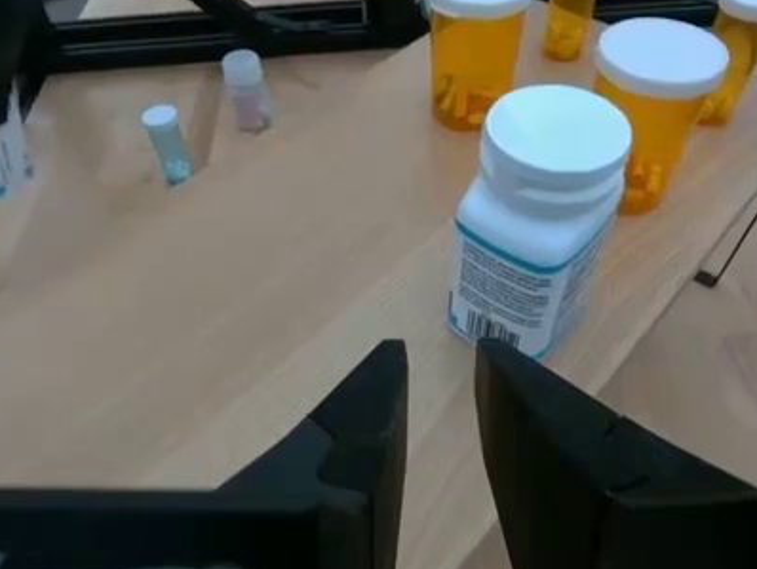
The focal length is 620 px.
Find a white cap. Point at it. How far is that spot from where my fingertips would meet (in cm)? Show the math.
Where the fingertips would meet: pixel (438, 361), depth: about 10.9 cm
White cap: pixel (662, 56), depth: about 21.7 cm
Ahead = object depth - fingertip depth = 21.7 - 10.9 = 10.8 cm
Right of the fingertips: about 9.1 cm
Down from the fingertips: about -9.0 cm
Total distance = sqrt(ahead^2 + right^2 + down^2) = sqrt(10.8^2 + 9.1^2 + (-9.0)^2) = 16.7 cm
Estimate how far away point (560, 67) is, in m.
0.332
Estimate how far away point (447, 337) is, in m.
0.219
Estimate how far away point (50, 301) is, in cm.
23.7
